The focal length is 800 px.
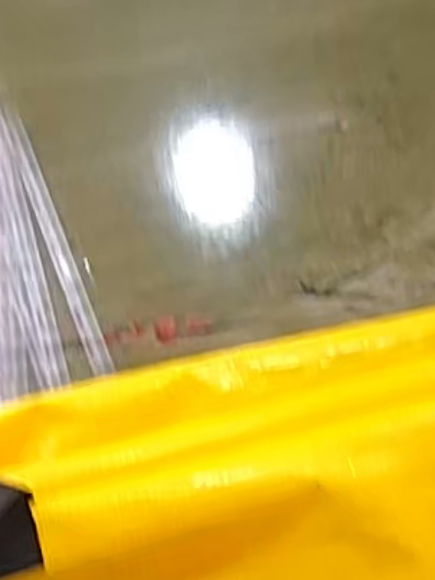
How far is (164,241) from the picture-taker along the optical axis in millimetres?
535

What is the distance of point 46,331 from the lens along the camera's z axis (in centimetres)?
51.6

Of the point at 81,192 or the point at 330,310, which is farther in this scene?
the point at 81,192

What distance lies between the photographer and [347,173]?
547mm

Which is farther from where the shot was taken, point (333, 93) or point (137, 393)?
point (333, 93)

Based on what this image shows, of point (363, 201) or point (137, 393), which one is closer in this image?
point (137, 393)

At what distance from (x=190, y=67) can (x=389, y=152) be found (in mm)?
157

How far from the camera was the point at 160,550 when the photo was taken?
36.2cm

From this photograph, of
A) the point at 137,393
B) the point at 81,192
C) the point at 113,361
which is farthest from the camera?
the point at 81,192

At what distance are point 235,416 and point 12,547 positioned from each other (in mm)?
128

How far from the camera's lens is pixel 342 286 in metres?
0.51

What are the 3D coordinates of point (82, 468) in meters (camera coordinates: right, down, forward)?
(-0.067, 0.088, 0.399)

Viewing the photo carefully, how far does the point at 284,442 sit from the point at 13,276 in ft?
0.76

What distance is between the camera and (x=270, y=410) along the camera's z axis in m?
0.42

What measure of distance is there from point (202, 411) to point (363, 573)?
123 mm

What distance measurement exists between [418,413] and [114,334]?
0.20m

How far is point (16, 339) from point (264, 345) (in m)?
0.16

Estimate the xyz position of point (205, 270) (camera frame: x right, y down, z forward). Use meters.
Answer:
(-0.007, -0.011, 0.525)

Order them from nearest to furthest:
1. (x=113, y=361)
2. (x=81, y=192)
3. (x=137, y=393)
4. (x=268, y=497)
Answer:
(x=268, y=497)
(x=137, y=393)
(x=113, y=361)
(x=81, y=192)

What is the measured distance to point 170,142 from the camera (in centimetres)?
57.4

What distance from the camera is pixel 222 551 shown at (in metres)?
0.36

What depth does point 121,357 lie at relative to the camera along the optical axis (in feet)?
1.63

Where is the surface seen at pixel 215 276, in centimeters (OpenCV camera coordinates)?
(-0.1, -0.8, 52.2)
